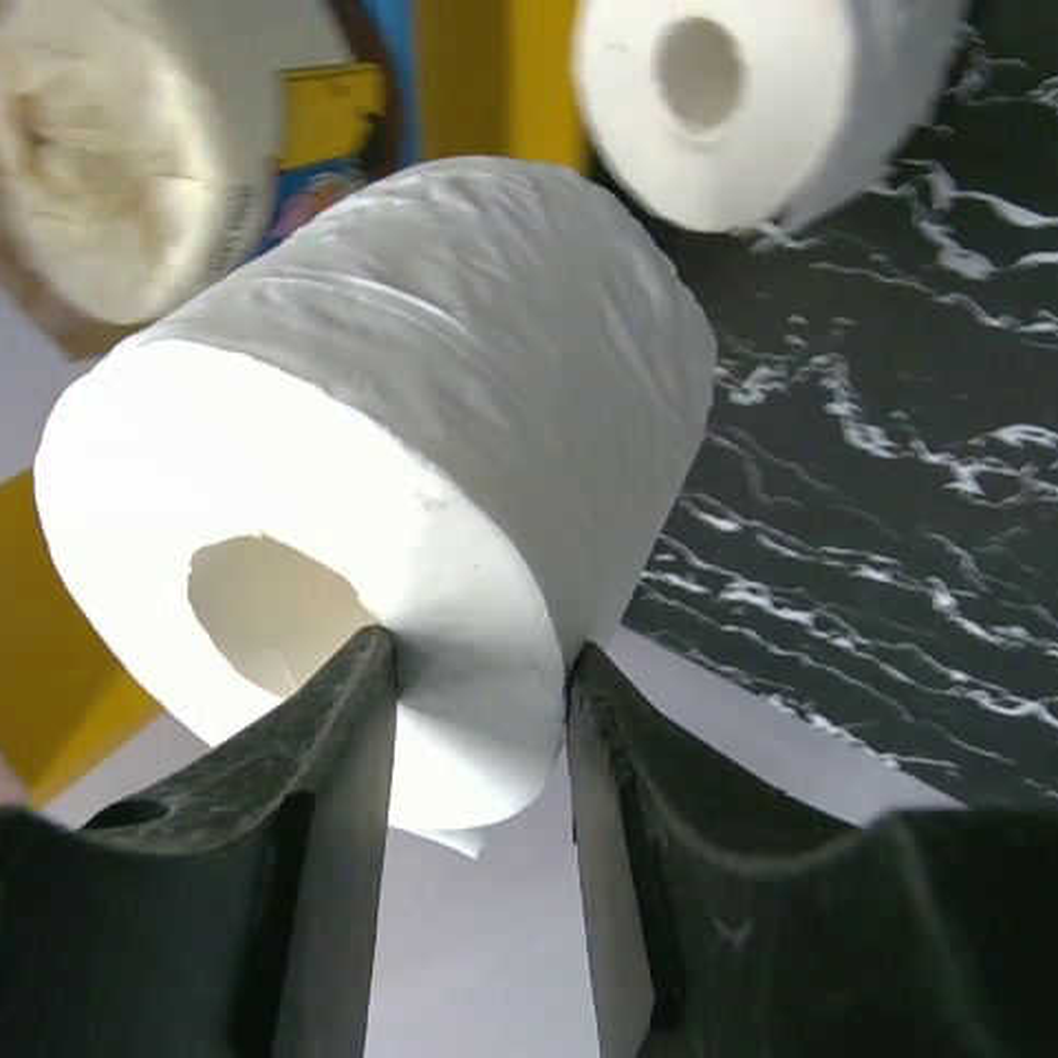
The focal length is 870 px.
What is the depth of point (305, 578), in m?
0.164
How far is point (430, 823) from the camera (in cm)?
16.5
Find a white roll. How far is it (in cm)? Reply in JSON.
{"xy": [424, 424], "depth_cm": 11.3}
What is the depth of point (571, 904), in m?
0.570
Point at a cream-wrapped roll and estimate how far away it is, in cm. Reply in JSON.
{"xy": [124, 115], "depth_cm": 26.9}
